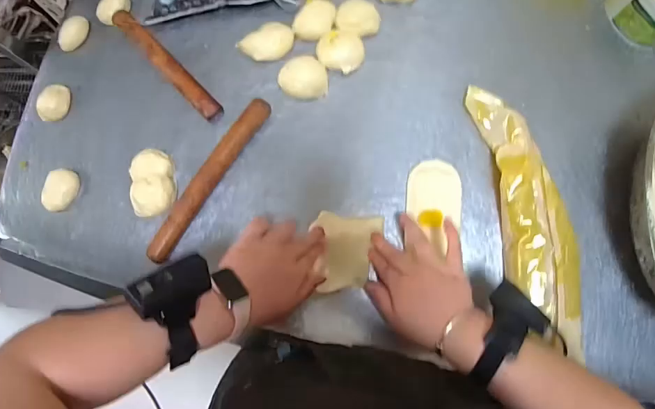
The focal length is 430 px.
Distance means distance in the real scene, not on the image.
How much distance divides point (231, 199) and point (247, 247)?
0.12m

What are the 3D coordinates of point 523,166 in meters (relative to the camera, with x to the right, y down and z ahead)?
(0.236, -0.051, 0.484)

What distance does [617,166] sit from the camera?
0.53 meters

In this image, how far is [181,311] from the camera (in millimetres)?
332

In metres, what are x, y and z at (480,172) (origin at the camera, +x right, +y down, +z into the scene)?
(0.195, -0.045, 0.527)

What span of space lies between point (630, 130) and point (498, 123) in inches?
9.66

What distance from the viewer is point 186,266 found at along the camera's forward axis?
13.23 inches

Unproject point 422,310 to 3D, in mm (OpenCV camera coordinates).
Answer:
(95, 104, 413)

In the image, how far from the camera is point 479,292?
50.6 cm

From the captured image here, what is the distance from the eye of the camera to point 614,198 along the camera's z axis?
20.54 inches

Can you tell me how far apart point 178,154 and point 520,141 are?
0.43 metres

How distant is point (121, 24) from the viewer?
1.735 feet

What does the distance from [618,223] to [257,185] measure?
50.5 cm

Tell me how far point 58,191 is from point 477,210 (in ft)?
1.82

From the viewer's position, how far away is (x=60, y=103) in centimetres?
51.0

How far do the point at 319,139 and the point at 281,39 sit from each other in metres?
0.14

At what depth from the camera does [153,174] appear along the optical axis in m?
0.49

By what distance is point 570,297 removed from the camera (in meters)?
0.47

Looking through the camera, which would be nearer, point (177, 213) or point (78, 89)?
point (177, 213)
